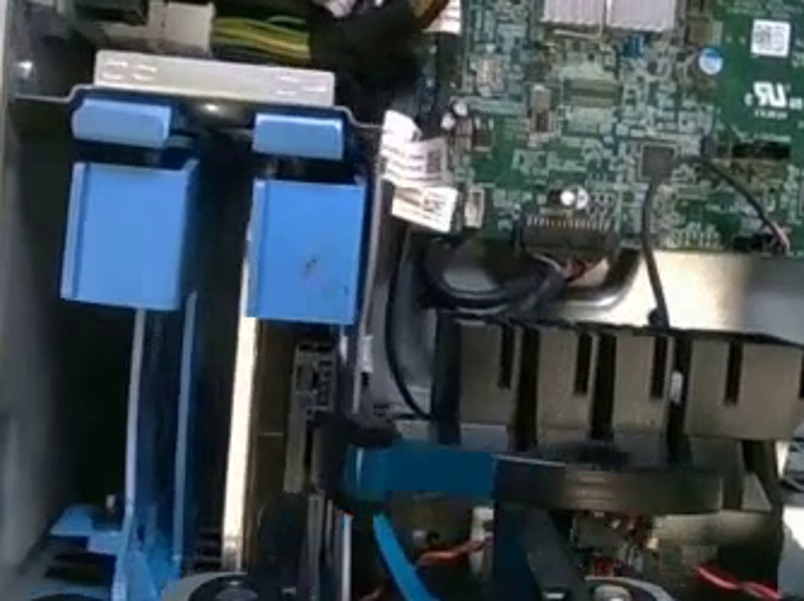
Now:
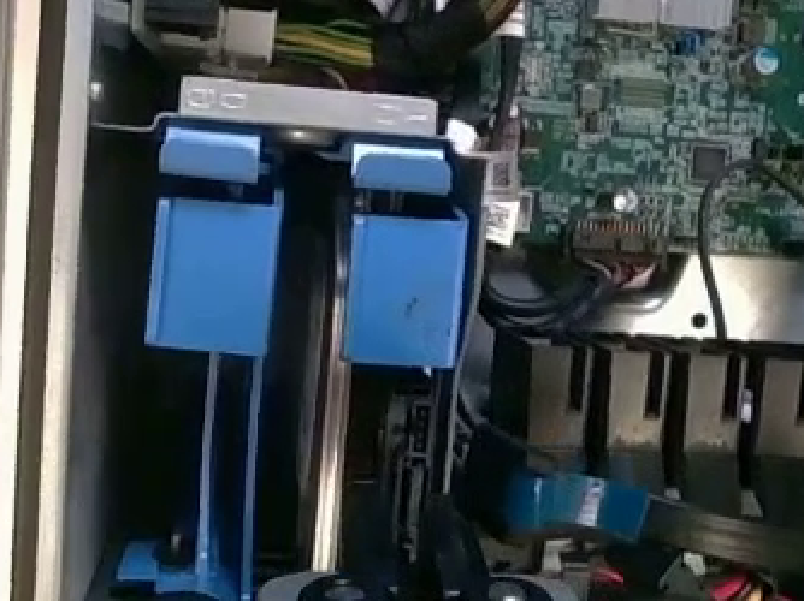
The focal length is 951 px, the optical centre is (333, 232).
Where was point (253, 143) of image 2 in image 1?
[164, 112]
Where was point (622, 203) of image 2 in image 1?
[570, 199]
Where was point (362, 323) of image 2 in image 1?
[264, 280]
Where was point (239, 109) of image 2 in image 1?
[150, 81]
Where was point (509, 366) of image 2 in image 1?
[446, 347]
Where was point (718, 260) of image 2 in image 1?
[669, 256]
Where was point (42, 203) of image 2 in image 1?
out of view
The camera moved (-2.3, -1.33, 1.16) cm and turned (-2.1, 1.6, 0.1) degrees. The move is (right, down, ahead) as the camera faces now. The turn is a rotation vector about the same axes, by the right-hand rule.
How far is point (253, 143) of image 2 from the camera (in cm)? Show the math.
Match in image 1: (164, 112)
Lens distortion: small
Corrected for the turn = (164, 112) rotated by (2.1, -1.6, -0.1) degrees = (135, 76)
Disparity in x = 135 − 253 = -118 px
Pixels from centre = 135 − 333 = -198 px
Depth = (focal length × move right − pixels from centre × move ahead) / disparity = (951 × (-2.3) − (-198) × 1.16) / (-118) = (-2187.3 − (-229.68)) / (-118) = -1957.62 / (-118) = 16.6 cm
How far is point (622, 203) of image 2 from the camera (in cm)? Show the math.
Match in image 1: (570, 199)
Lens distortion: small
Corrected for the turn = (570, 199) rotated by (2.1, -1.6, -0.1) degrees = (542, 164)
Disparity in x = 542 − 622 = -80 px
Pixels from centre = 542 − 333 = 209 px
Depth = (focal length × move right − pixels from centre × move ahead) / disparity = (951 × (-2.3) − 209 × 1.16) / (-80) = (-2187.3 − 242.44) / (-80) = -2429.74 / (-80) = 30.4 cm
